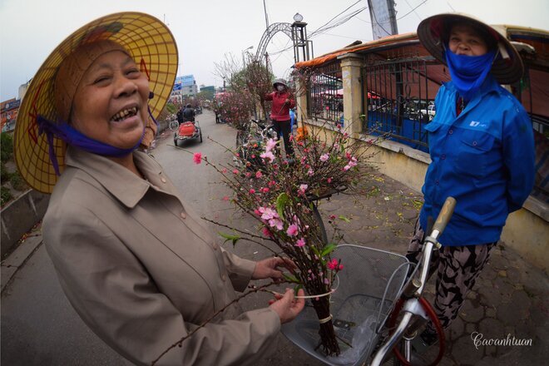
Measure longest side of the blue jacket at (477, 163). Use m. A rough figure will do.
around 0.58m
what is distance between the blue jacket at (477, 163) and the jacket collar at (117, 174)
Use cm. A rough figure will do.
Best guess: 110cm.
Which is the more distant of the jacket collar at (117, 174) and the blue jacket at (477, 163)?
the blue jacket
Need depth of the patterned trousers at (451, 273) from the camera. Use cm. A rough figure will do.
I'd estimate 135cm.
